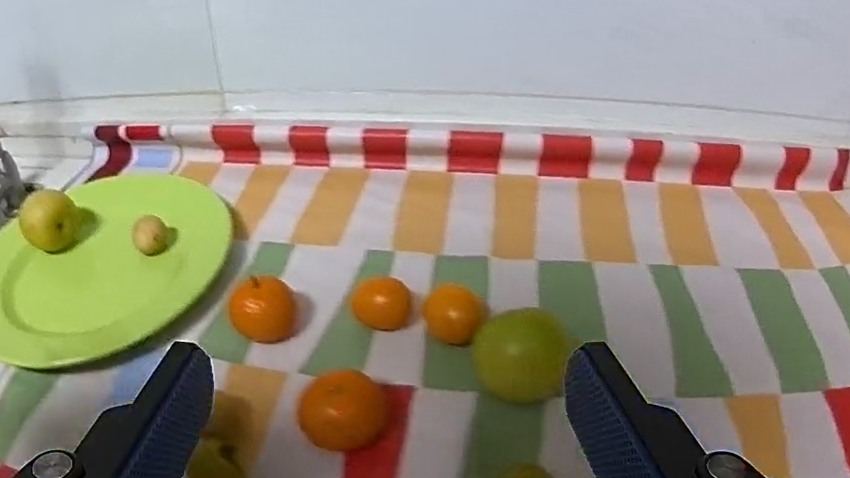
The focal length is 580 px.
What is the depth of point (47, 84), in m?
0.536
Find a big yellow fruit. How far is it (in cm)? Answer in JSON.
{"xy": [49, 215], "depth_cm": 38.5}
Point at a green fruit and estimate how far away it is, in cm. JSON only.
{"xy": [523, 346], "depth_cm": 26.4}
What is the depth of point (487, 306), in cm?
34.6
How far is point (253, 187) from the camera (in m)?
0.479
